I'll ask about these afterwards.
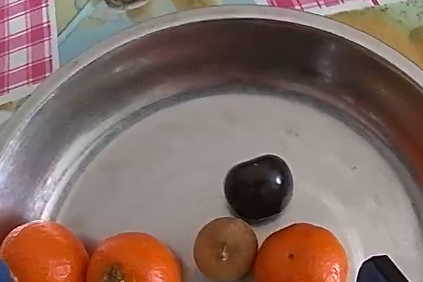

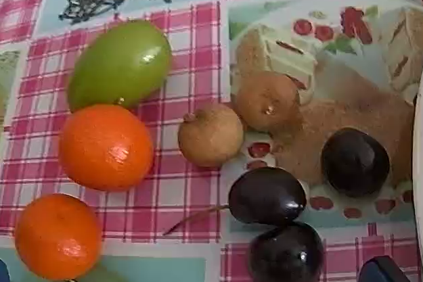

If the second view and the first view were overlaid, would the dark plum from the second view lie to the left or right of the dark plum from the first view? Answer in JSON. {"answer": "right"}
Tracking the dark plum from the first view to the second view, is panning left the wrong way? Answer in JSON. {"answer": "yes"}
